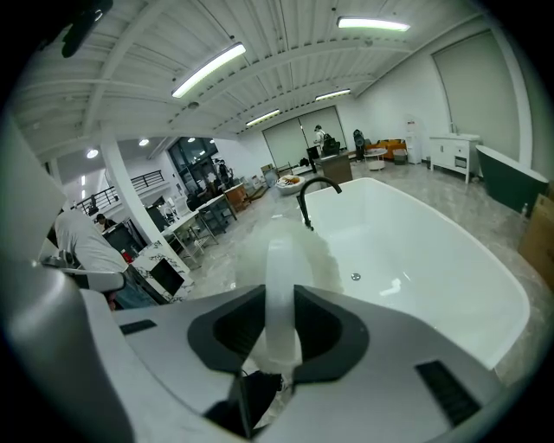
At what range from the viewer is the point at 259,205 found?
376.3 centimetres

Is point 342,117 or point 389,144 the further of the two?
point 342,117

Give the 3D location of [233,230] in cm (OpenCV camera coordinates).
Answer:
(-102.7, 19.8, 278.9)

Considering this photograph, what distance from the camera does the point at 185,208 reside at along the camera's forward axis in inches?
98.78

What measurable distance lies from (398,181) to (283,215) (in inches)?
94.45

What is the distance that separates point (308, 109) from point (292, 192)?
162.35 inches

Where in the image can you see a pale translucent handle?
(280,294)

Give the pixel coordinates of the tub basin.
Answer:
[416, 259]

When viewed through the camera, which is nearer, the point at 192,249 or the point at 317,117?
the point at 192,249

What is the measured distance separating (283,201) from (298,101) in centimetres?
391.8

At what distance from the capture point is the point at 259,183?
19.317 ft

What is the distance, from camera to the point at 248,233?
7.804 feet

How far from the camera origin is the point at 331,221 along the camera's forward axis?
1.26 metres

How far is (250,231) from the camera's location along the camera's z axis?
2419mm

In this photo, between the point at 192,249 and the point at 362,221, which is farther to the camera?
the point at 192,249

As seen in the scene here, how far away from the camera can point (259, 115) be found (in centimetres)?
392.2

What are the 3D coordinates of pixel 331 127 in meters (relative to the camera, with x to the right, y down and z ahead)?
(2.202, -3.976, 4.597)

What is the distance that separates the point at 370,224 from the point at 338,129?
545.9 cm

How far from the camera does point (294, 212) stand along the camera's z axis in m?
2.38
